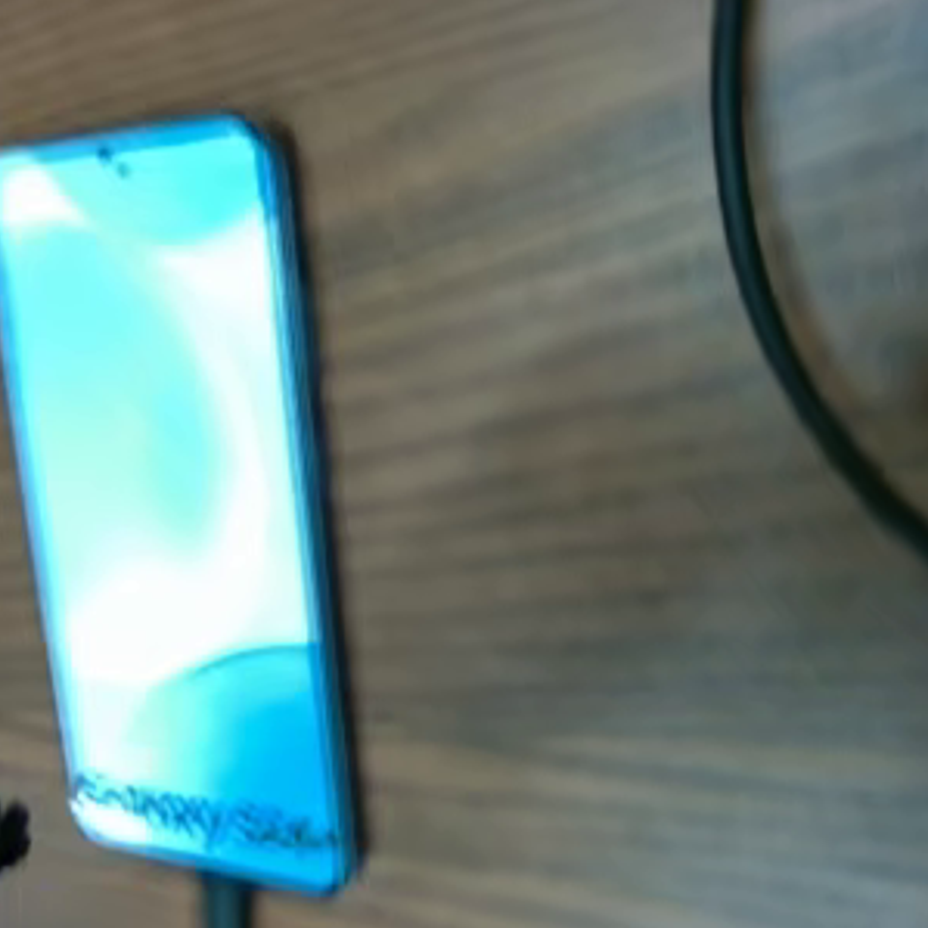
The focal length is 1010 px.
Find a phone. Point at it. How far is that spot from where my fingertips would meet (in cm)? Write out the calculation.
Where the fingertips would meet: at (481, 821), depth ≈ 9.5 cm
Phone: at (138, 218), depth ≈ 19.5 cm
Ahead = object depth - fingertip depth = 19.5 - 9.5 = 10.0 cm
Right of the fingertips ≈ -6.7 cm
Down from the fingertips ≈ -8.0 cm
Straight-line distance = √(ahead² + right² + down²) = √(10.0² + (-6.7)² + (-8.0)²) = 14.5 cm
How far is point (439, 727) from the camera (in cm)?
20.0
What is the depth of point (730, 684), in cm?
17.5
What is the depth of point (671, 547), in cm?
17.4
